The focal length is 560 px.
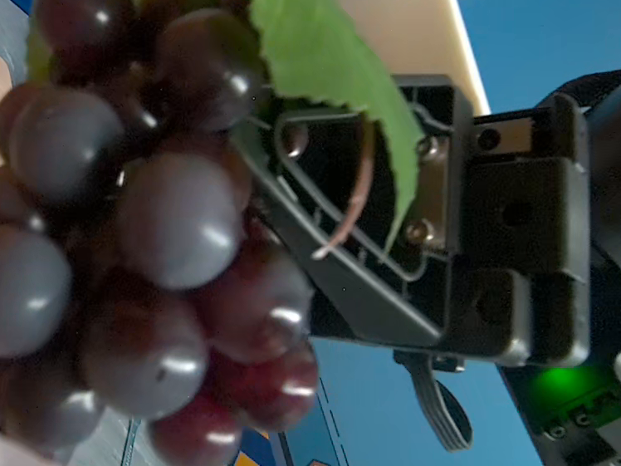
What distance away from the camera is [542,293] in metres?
0.16

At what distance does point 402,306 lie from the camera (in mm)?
137

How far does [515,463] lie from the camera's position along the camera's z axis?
799 millimetres

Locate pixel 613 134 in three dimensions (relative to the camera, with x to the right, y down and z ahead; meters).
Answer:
(0.098, -0.033, 0.227)

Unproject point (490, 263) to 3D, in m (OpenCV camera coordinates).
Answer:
(0.040, 0.006, 0.154)

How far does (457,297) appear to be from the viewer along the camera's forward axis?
14.7 centimetres

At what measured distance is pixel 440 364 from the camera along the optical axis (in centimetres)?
16.3

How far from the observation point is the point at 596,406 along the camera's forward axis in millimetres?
247

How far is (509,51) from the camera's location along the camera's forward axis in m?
0.91

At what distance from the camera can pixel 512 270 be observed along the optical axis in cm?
15.0

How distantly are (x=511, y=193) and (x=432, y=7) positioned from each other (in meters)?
0.06

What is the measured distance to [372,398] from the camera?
2.785ft

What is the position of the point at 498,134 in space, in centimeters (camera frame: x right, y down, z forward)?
(4.5, -2.4, 16.2)
